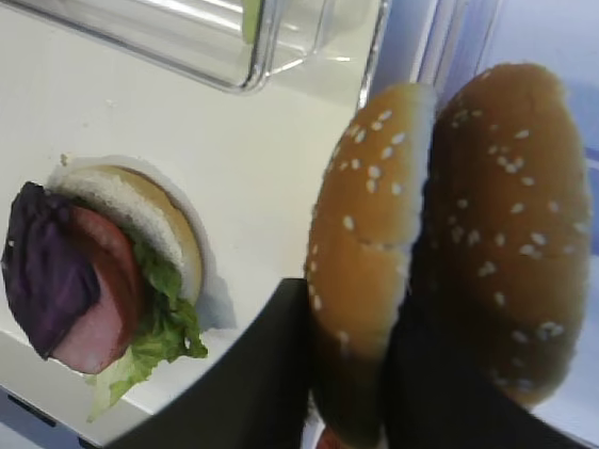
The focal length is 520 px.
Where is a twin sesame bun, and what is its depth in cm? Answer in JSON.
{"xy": [366, 227], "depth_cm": 9.1}
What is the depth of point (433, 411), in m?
0.07
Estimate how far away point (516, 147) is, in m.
0.11
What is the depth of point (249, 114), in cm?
21.5
